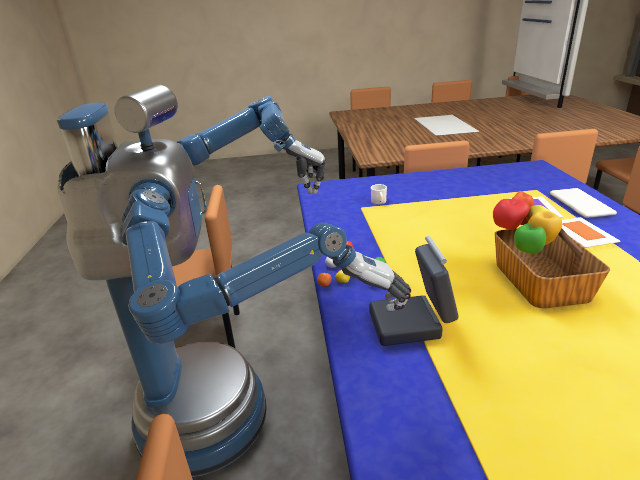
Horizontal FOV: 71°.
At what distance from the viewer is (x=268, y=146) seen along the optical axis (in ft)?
19.385

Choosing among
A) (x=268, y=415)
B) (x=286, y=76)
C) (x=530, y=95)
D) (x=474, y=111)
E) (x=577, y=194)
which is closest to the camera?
(x=268, y=415)

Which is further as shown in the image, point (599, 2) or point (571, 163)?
point (599, 2)

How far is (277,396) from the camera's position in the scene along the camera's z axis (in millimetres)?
2328

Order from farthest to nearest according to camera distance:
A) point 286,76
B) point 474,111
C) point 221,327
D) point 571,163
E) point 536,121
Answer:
1. point 286,76
2. point 474,111
3. point 536,121
4. point 571,163
5. point 221,327

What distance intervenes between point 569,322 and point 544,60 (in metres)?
3.660

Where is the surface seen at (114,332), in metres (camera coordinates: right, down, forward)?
(-1.312, 0.591, 2.866)

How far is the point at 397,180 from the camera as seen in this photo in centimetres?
288.0

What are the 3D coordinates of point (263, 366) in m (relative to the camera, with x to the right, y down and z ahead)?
(-0.318, 0.712, 2.524)

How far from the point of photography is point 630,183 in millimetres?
2811

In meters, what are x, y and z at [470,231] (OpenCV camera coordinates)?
(0.742, -0.042, 2.211)

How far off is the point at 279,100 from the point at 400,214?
146.80 inches

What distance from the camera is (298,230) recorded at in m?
3.963

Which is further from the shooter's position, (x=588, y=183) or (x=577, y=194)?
(x=588, y=183)

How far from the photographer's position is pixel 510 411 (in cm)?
127.1

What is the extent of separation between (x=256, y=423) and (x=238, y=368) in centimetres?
25.9

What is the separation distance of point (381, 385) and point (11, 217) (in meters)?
3.658

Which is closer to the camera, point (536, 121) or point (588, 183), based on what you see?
point (536, 121)

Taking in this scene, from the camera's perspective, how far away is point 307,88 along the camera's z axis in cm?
561.7

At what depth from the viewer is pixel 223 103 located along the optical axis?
558.9 centimetres

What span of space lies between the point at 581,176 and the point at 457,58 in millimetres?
3090

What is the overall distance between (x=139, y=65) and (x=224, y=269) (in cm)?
403.3

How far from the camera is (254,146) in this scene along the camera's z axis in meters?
5.888
